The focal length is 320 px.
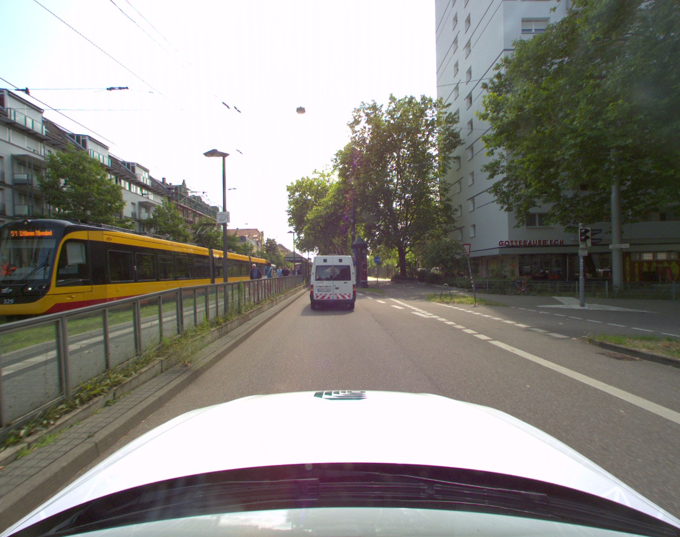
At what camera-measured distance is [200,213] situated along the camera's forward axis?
64.9 m

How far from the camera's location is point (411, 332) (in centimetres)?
821

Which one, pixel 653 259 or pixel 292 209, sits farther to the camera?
pixel 292 209

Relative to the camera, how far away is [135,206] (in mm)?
45792

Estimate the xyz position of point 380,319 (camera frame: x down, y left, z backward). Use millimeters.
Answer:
(1691, -1341, -10608)

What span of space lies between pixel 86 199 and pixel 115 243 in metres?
21.4

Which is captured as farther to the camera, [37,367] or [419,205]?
[419,205]

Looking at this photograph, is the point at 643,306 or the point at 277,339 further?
the point at 643,306

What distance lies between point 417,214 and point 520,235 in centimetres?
1048

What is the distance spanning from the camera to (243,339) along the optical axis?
23.9 ft

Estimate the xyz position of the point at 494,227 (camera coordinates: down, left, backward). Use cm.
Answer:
(-374, -1427, -2957)

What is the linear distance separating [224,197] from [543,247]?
1003 inches

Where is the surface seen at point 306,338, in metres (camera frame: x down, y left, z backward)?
(1.65, 0.81, -7.50)

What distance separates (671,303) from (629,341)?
1174 cm

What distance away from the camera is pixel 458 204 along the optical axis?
37468 mm

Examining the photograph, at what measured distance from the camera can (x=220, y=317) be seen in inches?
289

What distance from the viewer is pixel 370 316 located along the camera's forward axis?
11539 millimetres

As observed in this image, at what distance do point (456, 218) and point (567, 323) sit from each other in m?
30.6

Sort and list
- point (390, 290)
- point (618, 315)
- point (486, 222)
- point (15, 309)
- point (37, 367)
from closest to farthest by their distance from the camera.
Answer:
1. point (37, 367)
2. point (15, 309)
3. point (618, 315)
4. point (390, 290)
5. point (486, 222)

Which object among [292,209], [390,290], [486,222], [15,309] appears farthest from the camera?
[292,209]

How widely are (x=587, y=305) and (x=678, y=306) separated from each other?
321 centimetres

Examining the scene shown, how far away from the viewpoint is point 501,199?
925 inches

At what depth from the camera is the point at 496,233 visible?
95.6 ft
